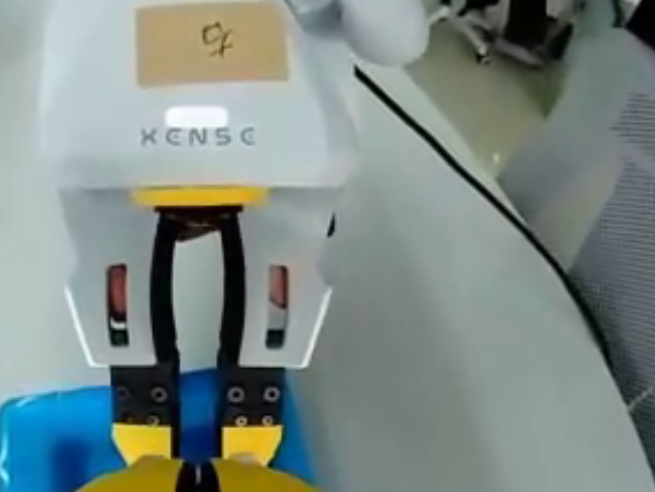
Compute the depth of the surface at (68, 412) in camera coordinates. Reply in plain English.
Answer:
Looks like 6.9 inches.
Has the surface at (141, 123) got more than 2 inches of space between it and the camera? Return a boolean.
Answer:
true
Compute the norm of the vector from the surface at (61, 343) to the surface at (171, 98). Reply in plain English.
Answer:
Looks like 8.5 inches.
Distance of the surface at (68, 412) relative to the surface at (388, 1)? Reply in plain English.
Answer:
The distance is about 7.5 inches.
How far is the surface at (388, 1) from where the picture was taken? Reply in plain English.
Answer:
Around 3.2 inches.
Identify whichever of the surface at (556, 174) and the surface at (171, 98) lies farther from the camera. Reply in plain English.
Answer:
That would be the surface at (556, 174).
